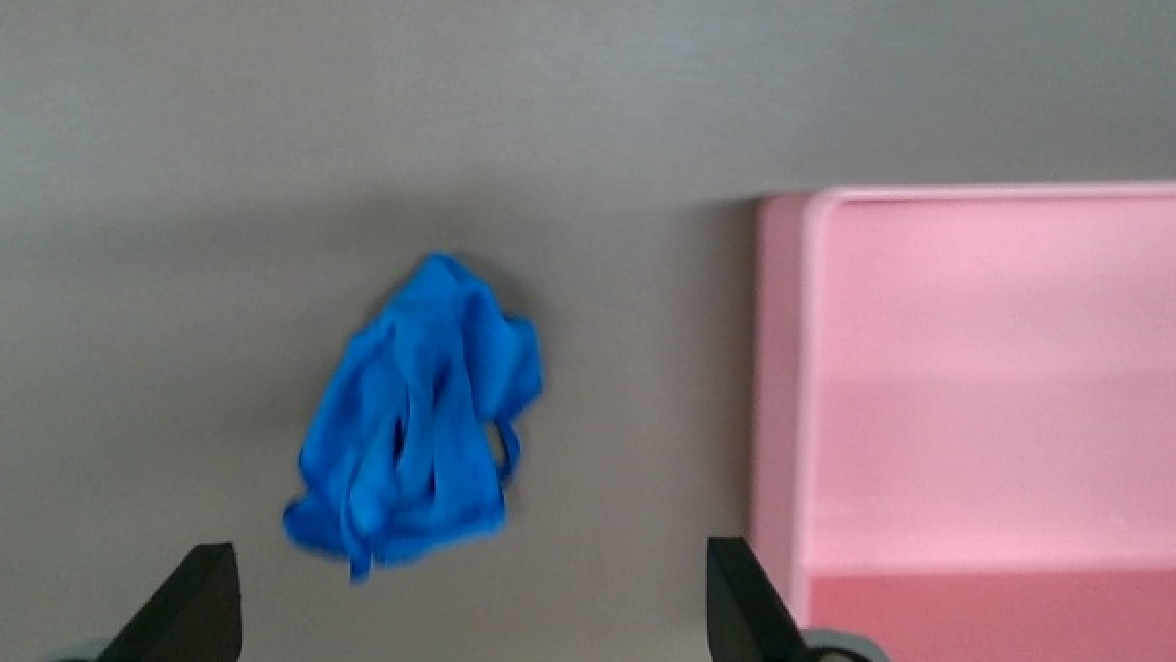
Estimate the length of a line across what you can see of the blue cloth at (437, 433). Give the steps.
True size ≈ 10.5 cm
Endpoints: (326, 388), (514, 464)
Apparent size = √((514 − 326)² + (464 − 388)²) = 203 px
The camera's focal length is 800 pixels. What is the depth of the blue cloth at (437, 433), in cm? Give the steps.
Depth = focal length × true size ÷ apparent size = 800 × 10.5 ÷ 203 = 41.4 cm
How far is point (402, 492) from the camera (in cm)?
38.4
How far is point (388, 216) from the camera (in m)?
0.401
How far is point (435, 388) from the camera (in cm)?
38.8
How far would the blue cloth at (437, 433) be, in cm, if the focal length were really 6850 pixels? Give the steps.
Depth = focal length × true size ÷ apparent size = 6850 × 10.5 ÷ 203 = 354.3 cm
